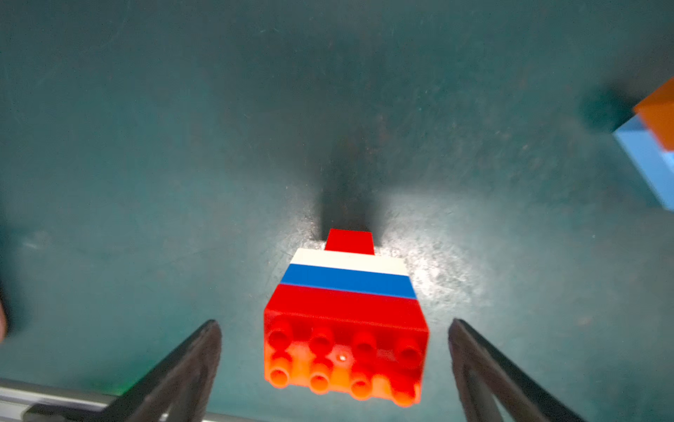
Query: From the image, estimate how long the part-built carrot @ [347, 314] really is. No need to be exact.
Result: Around 9cm.
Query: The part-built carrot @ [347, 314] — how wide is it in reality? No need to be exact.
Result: Around 6cm.
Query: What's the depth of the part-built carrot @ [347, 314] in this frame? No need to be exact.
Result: Around 9cm.
